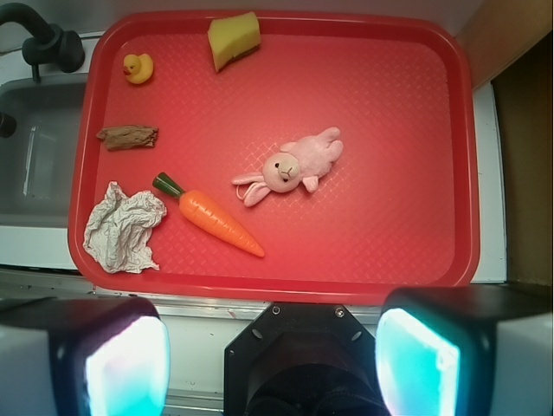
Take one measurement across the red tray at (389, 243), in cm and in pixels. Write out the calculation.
Actual size ~ 42.8 cm
Edges: (77, 148), (475, 164)
Size in the image = sqrt((475 - 77)**2 + (164 - 148)**2) = 398 px
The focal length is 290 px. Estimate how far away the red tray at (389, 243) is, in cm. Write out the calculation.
Distance = focal length * actual size / size in the image = 290 * 42.8 / 398 = 31.2 cm
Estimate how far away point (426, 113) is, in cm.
30.6
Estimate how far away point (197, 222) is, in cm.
27.9
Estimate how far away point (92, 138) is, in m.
0.310
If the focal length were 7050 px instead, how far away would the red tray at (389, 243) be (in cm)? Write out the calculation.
Distance = focal length * actual size / size in the image = 7050 * 42.8 / 398 = 758.1 cm
